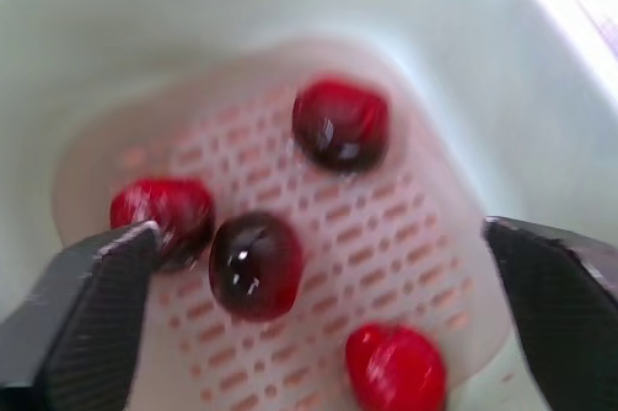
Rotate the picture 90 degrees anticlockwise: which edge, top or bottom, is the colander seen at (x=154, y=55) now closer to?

bottom

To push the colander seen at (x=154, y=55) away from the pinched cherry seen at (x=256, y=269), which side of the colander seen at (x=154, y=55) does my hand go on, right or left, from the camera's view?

right

